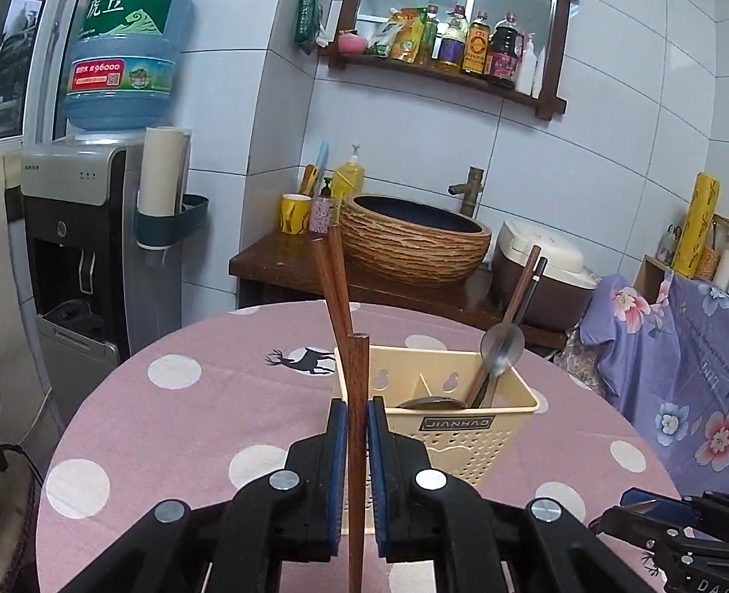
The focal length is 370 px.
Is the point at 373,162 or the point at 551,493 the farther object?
the point at 373,162

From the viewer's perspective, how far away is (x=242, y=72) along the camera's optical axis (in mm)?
688

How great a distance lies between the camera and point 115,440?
0.293 metres

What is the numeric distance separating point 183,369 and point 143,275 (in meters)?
0.407

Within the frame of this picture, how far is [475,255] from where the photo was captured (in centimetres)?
81.8

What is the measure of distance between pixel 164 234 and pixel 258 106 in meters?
0.352

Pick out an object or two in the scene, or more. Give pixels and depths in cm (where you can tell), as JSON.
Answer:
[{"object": "brown chopstick", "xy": [355, 489]}, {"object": "pink dotted table", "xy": [188, 423], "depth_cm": 34.7}, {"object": "cream holder", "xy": [469, 429], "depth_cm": 22.8}]

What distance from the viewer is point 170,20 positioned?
0.521m

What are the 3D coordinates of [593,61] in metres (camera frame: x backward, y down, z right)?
(-0.878, -0.794, 0.762)

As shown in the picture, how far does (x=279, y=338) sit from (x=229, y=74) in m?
0.613

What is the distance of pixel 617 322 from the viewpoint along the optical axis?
0.720 metres

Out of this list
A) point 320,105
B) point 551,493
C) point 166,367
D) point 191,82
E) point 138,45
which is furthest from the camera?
point 320,105

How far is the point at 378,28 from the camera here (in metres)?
0.904

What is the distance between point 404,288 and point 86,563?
0.749 meters

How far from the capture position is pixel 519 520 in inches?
2.58

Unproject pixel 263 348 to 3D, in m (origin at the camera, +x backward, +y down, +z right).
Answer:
(-0.505, 0.072, -0.141)

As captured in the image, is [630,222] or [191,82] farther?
[630,222]

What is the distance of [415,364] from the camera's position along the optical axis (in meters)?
0.281
